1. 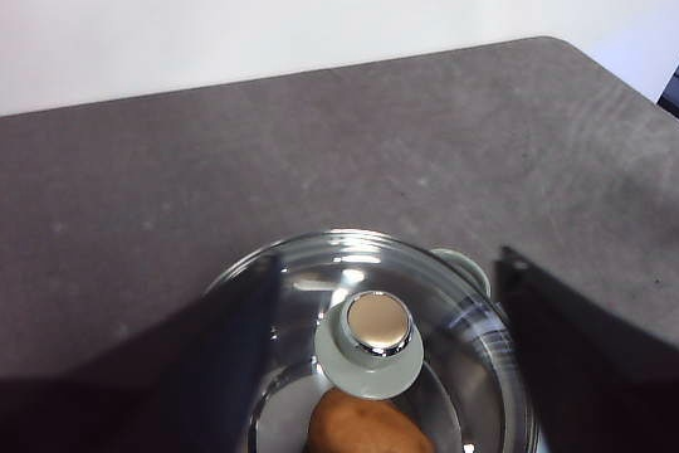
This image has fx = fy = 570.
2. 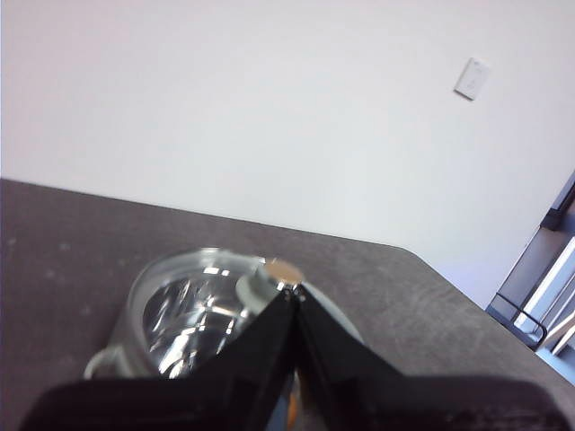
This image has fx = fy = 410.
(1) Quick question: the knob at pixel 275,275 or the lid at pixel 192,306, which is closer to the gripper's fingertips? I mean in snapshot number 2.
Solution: knob
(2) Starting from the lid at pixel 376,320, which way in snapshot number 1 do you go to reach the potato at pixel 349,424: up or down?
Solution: down
